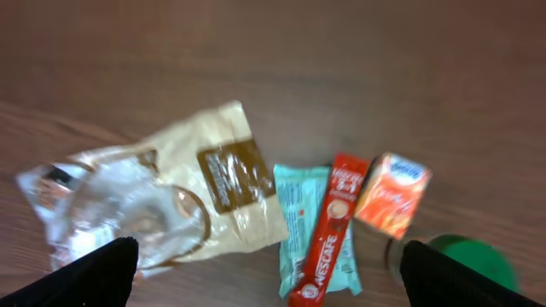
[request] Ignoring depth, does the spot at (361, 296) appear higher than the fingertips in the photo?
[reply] no
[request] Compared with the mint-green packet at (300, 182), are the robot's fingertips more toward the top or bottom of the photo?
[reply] bottom
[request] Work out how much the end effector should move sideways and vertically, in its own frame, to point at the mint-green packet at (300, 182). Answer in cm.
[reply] right: 2.9 centimeters / down: 7.2 centimeters
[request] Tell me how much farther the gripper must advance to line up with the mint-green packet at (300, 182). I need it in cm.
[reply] about 16.9 centimeters
